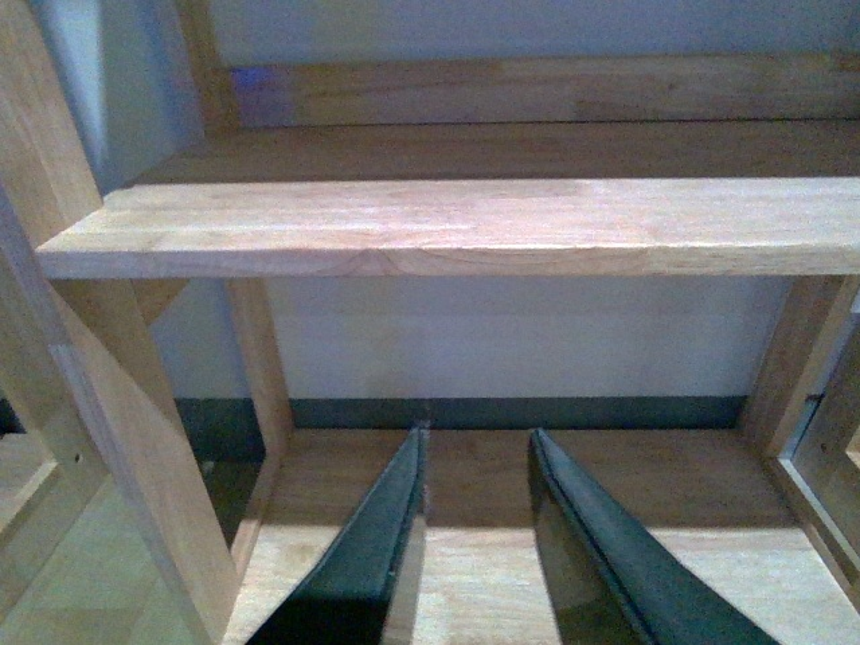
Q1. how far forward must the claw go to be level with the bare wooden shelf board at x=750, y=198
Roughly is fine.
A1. 25 centimeters.

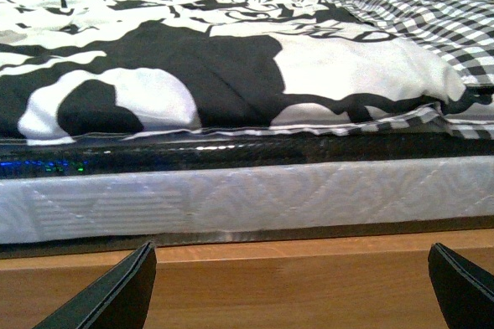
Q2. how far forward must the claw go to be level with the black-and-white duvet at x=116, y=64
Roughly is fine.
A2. 19 centimeters.

